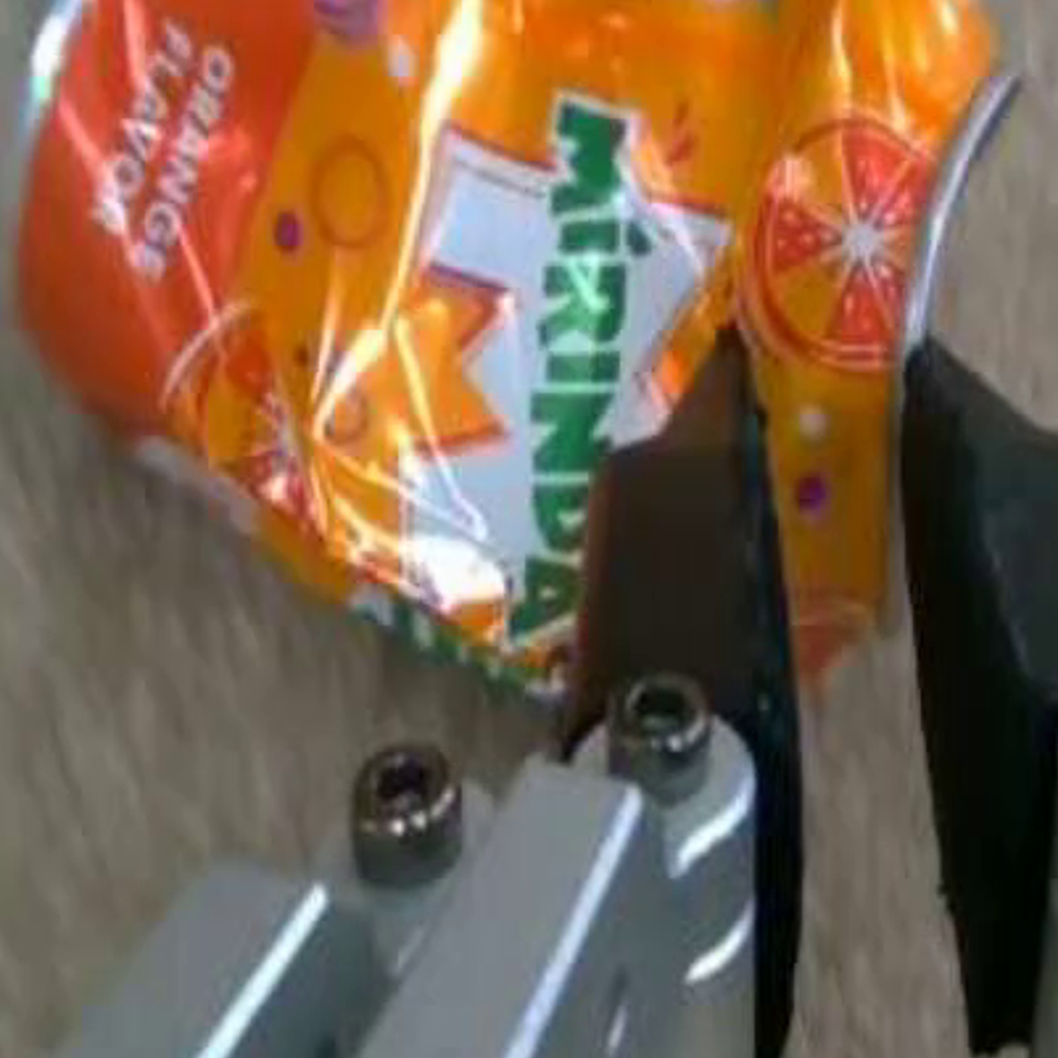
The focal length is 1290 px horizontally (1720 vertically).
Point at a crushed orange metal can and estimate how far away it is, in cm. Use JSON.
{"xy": [518, 35], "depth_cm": 13.8}
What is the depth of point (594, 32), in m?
0.14
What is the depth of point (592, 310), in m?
0.14
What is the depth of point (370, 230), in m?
0.13
